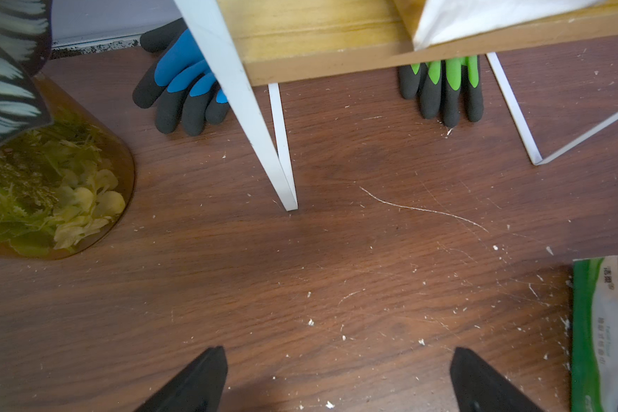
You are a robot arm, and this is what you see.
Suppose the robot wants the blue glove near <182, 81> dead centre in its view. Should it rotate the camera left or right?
Left
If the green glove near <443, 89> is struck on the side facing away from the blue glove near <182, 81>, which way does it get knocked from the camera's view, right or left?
Left
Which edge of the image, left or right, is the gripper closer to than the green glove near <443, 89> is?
Left
